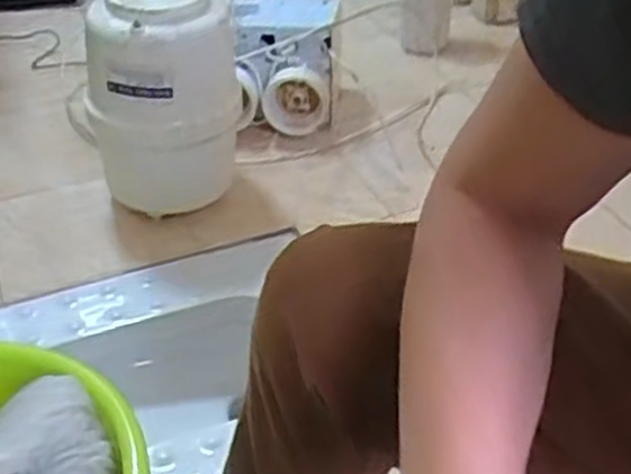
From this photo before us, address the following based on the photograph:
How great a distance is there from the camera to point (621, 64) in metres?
0.310

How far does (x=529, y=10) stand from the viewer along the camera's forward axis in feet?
1.127

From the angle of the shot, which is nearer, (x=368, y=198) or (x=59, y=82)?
(x=368, y=198)

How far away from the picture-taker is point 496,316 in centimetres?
39.1

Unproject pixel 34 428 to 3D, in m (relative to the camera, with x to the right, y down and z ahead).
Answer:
(-0.199, 0.136, 0.577)

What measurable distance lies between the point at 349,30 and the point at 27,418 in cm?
125.9

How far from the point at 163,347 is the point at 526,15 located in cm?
90.2

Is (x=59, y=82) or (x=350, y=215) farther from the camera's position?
(x=59, y=82)

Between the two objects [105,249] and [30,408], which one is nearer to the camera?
[30,408]

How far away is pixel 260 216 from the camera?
1.289 meters

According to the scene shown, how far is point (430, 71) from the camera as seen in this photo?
62.89 inches

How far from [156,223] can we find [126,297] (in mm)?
155

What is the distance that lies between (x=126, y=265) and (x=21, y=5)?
108.4 centimetres

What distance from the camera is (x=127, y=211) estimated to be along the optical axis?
4.317 ft

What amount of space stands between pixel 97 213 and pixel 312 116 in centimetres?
42.2

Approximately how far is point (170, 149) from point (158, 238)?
140mm

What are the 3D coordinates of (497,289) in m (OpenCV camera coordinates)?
(0.084, 0.025, 0.395)

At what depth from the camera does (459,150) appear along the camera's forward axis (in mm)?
420

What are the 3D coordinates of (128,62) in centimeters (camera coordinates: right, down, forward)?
(-25.8, -24.1, 112.9)

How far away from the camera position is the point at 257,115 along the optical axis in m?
1.463

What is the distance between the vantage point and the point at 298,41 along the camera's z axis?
4.836 ft

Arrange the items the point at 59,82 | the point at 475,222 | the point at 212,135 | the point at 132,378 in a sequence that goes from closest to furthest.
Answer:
the point at 475,222 < the point at 132,378 < the point at 212,135 < the point at 59,82

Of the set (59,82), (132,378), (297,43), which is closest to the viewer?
(132,378)
